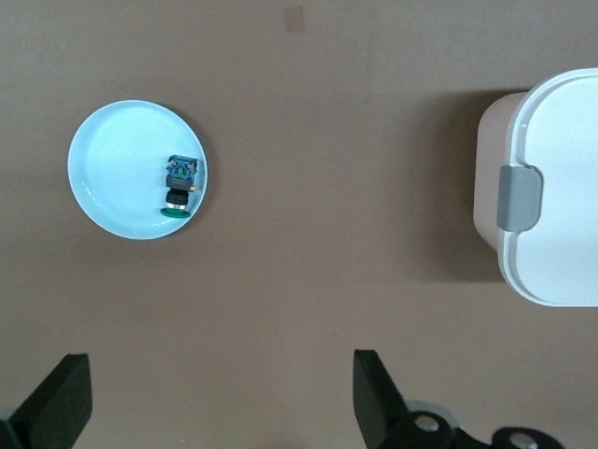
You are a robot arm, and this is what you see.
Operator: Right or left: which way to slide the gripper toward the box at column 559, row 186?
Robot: right
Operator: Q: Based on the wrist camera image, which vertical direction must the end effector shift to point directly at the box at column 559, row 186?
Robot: up
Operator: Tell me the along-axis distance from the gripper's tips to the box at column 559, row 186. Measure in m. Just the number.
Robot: 0.279
